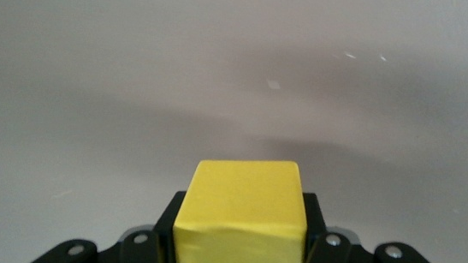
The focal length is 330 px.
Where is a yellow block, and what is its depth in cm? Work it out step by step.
Pixel: (239, 226)
Edges: (174, 227), (305, 227)
Size in the image = 305 - 174 = 131 px
True size: about 4.8 cm
Depth = focal length * true size / size in the image = 330 * 4.8 / 131 = 12.1 cm
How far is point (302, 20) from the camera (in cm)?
21.3
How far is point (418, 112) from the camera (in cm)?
23.0
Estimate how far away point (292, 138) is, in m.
0.242
